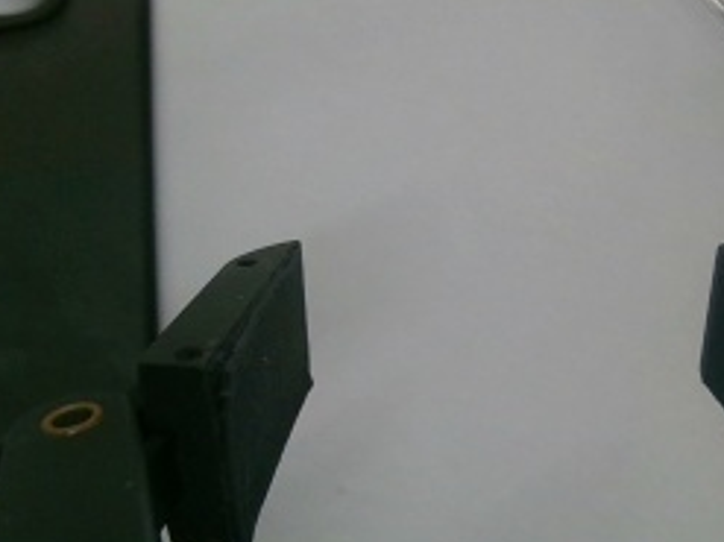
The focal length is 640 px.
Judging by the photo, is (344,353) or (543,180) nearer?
(344,353)

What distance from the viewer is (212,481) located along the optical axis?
0.237 ft

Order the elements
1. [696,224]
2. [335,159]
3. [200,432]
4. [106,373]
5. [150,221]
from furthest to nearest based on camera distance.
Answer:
[696,224]
[335,159]
[150,221]
[106,373]
[200,432]

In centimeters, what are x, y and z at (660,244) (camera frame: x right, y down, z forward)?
(12.2, -1.1, 24.7)

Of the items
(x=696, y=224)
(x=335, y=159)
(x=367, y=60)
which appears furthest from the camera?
(x=696, y=224)

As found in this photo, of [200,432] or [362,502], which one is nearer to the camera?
[200,432]

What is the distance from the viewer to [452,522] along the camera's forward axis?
169 mm

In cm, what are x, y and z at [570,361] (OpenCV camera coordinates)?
(7.0, 3.0, 20.5)

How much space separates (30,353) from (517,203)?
159 mm

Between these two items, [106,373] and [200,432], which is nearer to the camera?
[200,432]

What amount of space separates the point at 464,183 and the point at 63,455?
0.181m

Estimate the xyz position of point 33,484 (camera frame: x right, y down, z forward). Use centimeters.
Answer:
(-2.9, 1.9, 6.1)

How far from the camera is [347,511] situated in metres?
0.162

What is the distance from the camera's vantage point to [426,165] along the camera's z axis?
224 mm

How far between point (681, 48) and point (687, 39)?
0.012 metres

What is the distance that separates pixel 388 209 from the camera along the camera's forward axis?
0.690ft

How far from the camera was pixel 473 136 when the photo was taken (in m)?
0.239

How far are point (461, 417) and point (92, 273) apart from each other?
10.5 cm

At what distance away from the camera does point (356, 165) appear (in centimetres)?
21.4

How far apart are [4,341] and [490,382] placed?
126mm

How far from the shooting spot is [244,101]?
211mm

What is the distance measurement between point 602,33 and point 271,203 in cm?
20.5

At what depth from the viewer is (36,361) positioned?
0.150m
